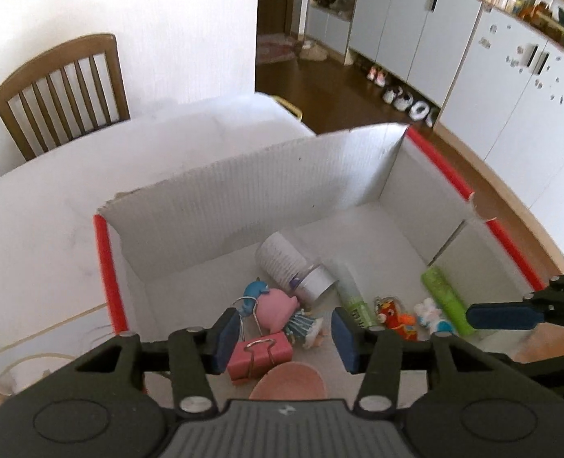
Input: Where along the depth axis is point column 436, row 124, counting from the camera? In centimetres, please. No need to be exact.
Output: About 169 cm.
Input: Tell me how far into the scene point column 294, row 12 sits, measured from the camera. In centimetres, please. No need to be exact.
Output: About 227 cm.
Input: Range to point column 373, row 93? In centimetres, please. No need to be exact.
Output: About 197 cm.
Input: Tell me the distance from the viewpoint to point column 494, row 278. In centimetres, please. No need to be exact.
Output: About 22 cm.
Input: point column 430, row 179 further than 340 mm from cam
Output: No.
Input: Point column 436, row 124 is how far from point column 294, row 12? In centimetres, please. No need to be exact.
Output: About 167 cm.
